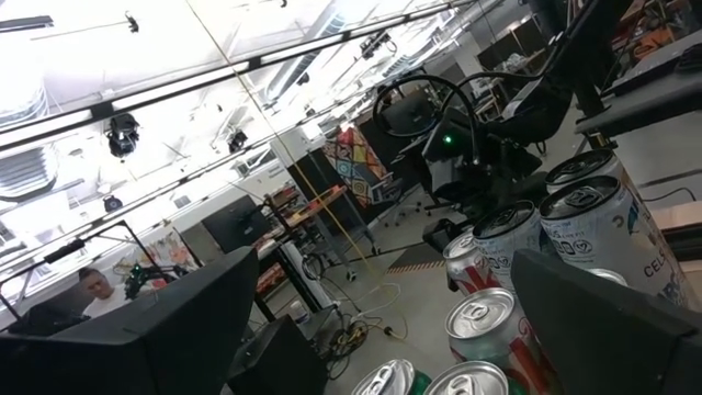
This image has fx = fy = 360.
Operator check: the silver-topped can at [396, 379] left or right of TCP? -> Right.
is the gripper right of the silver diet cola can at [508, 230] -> No.
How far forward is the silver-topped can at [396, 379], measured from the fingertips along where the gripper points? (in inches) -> 3 in.
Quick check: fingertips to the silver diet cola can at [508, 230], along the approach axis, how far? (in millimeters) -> 148 mm.
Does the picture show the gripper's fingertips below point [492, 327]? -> No.
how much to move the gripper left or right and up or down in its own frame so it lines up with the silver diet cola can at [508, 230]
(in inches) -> Right: 4 in, down: 2 in.
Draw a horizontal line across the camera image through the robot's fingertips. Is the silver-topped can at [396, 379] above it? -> No.
